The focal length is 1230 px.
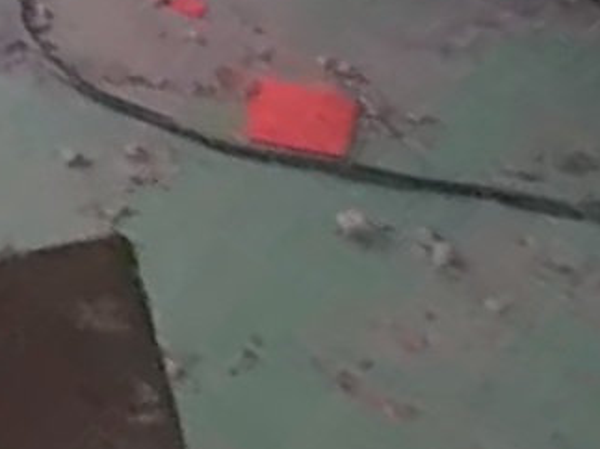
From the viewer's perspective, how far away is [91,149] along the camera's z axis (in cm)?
72.3

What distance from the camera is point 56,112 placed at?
73.9cm

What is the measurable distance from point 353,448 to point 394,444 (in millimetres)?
22

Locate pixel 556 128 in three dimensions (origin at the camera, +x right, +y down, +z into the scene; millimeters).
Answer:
(149, -56, 740)

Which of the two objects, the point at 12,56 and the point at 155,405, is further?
the point at 12,56

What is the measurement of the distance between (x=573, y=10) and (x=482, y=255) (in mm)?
170

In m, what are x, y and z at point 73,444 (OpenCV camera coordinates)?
(-0.052, 0.051, 0.281)

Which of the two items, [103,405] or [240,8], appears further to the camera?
[240,8]

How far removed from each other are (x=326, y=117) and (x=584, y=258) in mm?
169

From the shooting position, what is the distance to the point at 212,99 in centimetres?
74.8

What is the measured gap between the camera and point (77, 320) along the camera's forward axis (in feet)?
0.929

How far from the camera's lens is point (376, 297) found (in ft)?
2.288

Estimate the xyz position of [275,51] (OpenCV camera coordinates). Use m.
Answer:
(-0.015, -0.107, 0.760)

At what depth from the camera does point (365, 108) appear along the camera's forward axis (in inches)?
29.49

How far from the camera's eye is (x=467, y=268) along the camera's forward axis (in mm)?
703

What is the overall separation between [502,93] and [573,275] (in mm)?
118

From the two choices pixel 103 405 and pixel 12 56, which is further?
pixel 12 56

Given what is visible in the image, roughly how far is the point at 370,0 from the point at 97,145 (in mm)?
194

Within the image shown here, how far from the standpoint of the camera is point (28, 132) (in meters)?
0.731

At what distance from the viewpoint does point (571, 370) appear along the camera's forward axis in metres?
0.690

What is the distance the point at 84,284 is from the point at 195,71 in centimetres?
48.1
